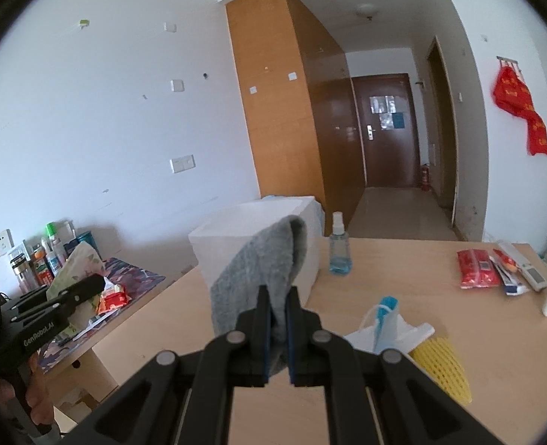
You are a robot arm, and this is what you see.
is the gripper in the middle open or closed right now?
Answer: mostly closed, on grey fabric
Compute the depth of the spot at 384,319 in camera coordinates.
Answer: 189 mm
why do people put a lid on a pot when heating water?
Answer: A lid traps heat and steam, so the water boils sooner.
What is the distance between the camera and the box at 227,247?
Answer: 332 mm
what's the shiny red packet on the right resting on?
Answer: on the light wood tabletop
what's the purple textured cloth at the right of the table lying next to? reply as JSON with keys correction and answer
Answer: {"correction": "the textured cloth is yellow, not purple", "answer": "a blue and white item"}
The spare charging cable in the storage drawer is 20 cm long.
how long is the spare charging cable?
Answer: The spare charging cable is 20 cm long.
